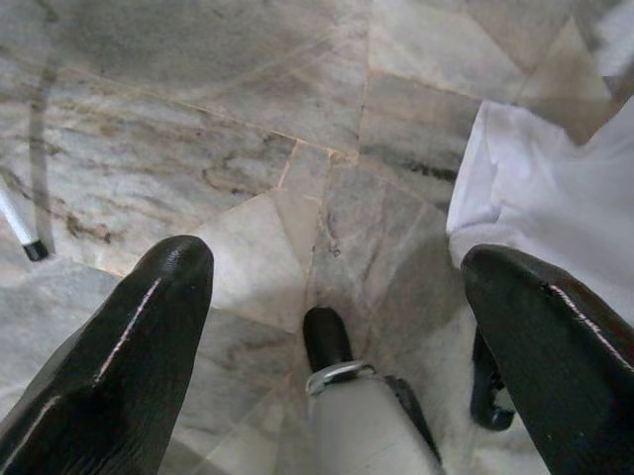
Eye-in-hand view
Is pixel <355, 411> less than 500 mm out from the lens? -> yes
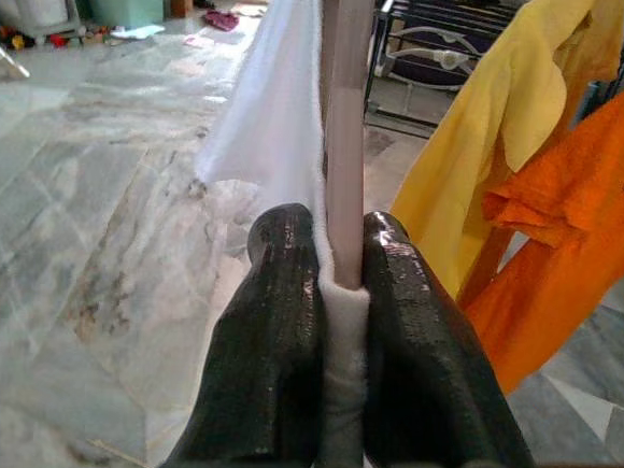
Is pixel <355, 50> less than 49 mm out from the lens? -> no
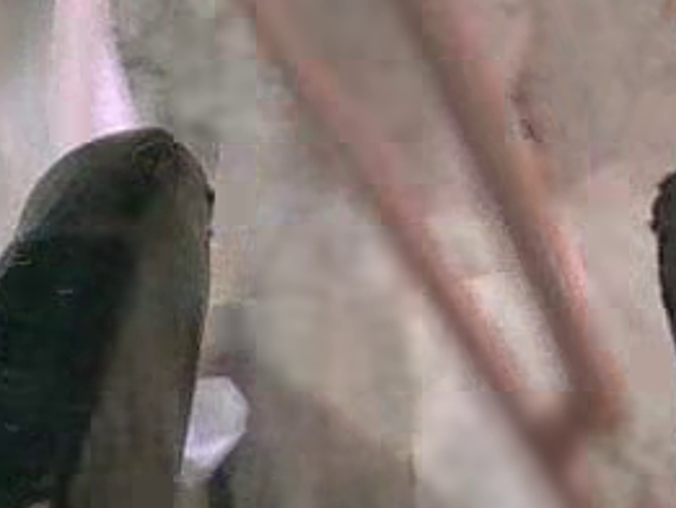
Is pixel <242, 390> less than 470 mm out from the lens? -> no
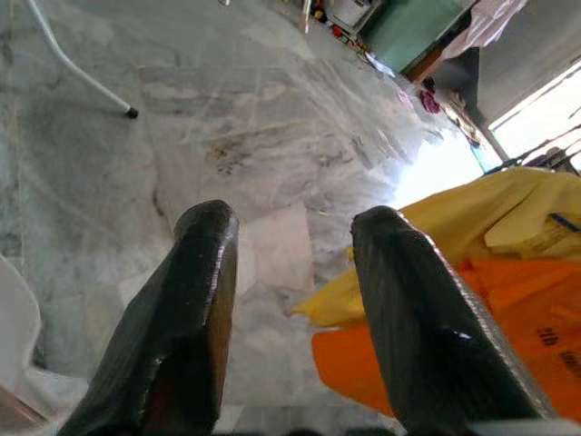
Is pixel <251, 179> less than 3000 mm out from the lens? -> yes
